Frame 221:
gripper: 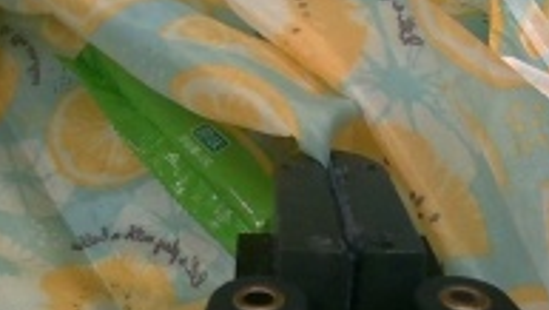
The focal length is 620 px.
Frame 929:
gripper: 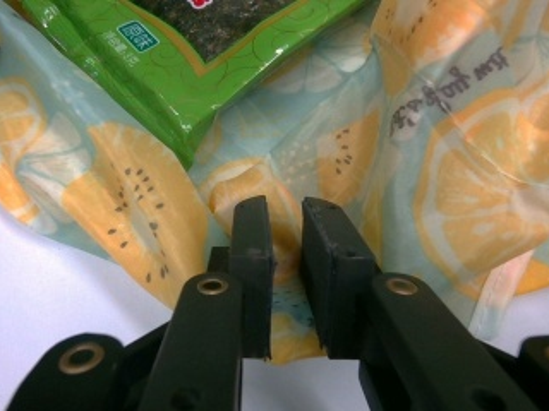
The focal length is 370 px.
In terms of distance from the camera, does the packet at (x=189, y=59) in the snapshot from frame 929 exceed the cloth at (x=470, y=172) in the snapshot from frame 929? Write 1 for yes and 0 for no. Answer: 1
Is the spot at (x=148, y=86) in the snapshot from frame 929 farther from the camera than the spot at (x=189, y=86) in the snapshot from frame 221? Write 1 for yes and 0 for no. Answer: 0
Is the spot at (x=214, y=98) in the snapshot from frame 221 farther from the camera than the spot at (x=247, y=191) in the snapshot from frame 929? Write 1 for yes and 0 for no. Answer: 1
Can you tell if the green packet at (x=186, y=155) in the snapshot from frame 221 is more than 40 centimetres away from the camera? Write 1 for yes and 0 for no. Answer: 0
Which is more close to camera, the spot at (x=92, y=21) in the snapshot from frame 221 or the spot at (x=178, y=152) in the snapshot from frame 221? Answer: spot at (x=92, y=21) in the snapshot from frame 221
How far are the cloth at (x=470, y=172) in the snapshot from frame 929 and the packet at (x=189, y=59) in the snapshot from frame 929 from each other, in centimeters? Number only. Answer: 7.3
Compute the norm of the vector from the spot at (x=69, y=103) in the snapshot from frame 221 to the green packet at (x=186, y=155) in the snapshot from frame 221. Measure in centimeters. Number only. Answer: 5.5
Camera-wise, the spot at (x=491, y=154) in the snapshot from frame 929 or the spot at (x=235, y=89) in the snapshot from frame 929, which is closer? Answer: spot at (x=491, y=154) in the snapshot from frame 929
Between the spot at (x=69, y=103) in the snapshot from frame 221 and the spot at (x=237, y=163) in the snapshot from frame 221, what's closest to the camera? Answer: spot at (x=237, y=163) in the snapshot from frame 221
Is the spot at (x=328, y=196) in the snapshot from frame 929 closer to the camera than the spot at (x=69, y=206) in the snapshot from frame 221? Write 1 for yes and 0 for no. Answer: 1
